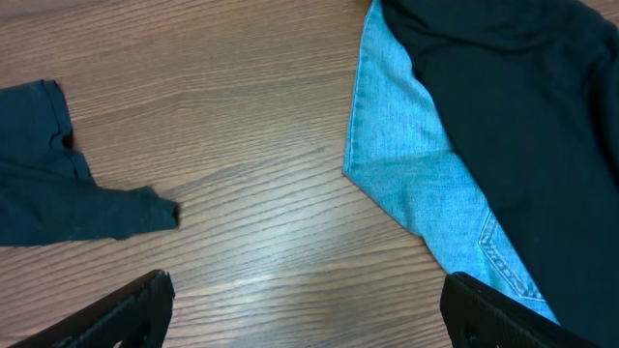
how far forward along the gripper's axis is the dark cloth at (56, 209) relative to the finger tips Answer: Something like 214 mm.
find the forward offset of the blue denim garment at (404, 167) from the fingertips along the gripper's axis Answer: Still 235 mm.
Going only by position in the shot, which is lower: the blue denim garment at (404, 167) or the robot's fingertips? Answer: In the shot, the robot's fingertips appear lower than the blue denim garment at (404, 167).
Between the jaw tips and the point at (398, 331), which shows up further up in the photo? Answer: The jaw tips are further up in the photo.
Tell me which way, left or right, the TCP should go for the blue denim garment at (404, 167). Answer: Easy: right.
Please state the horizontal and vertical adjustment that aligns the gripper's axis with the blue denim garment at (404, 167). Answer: Move 103 mm to the right and 62 mm down.
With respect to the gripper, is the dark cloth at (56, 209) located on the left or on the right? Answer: Left!
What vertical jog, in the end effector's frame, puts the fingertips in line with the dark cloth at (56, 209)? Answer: The up/down offset of the dark cloth at (56, 209) from the tool axis, in the end effector's frame, is 103 mm down.
